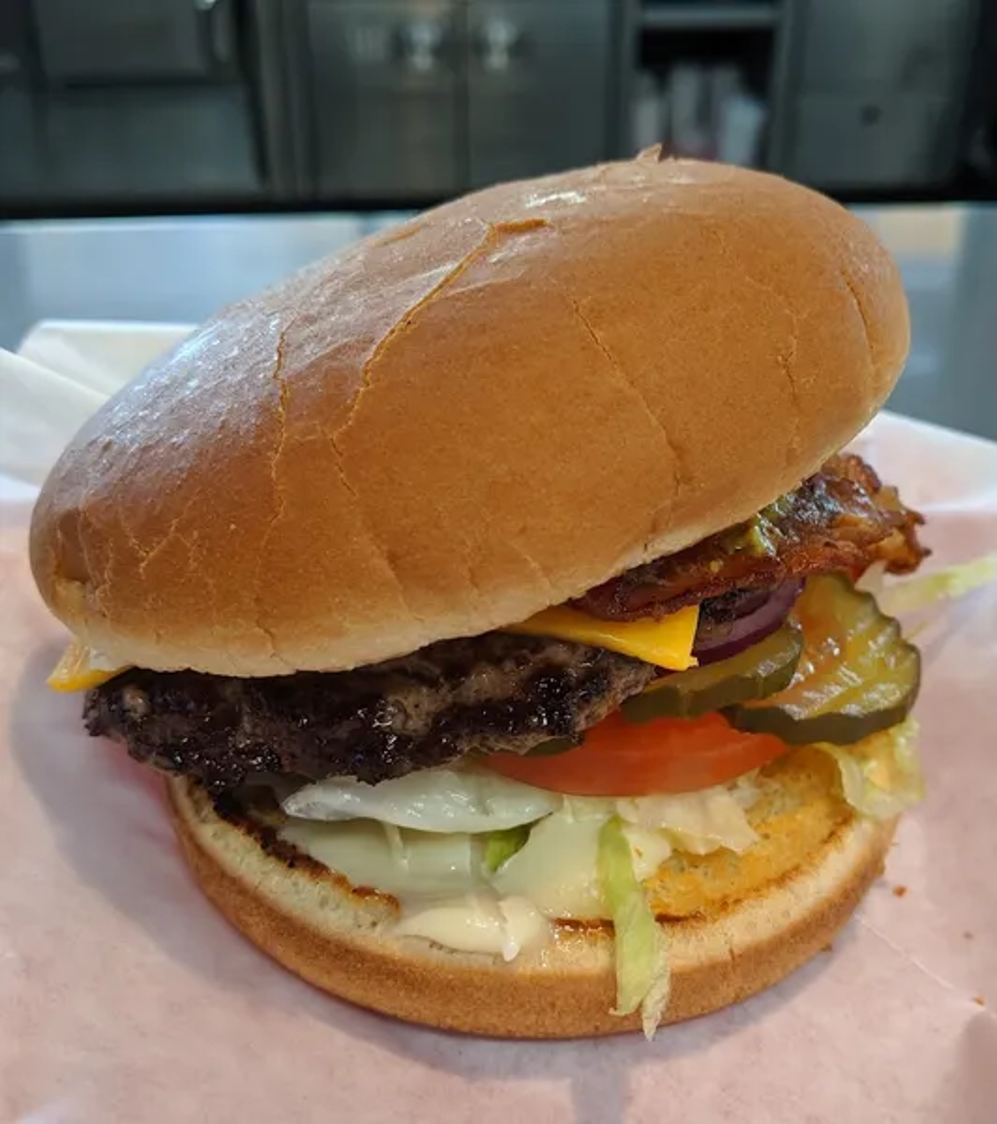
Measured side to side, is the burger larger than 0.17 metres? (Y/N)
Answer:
N
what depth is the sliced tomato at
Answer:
0.274 metres
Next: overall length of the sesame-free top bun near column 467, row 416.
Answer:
0.126 metres
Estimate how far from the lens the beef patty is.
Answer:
0.255 metres
